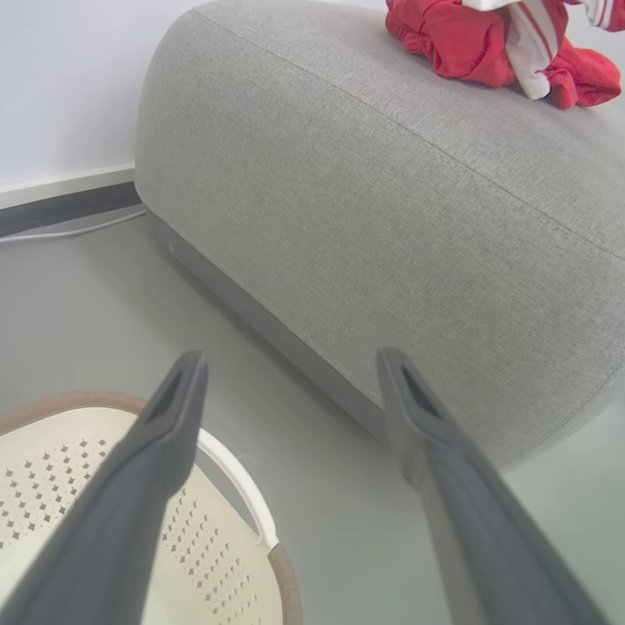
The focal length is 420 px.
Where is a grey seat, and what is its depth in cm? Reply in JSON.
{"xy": [401, 209], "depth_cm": 32.1}
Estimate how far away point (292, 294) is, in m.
0.42
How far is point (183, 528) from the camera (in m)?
0.32
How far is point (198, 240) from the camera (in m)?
0.48
